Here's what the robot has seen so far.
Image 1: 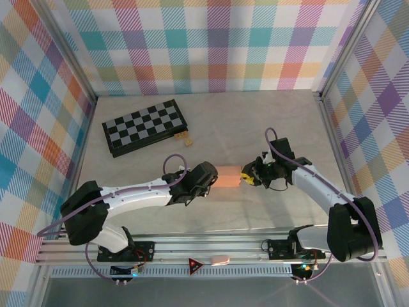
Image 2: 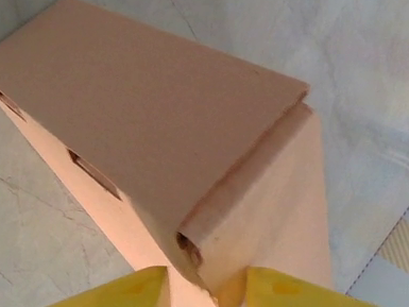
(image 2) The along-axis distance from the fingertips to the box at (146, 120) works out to 0.014 m.
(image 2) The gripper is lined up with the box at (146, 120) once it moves 0.013 m to the left and 0.035 m up.
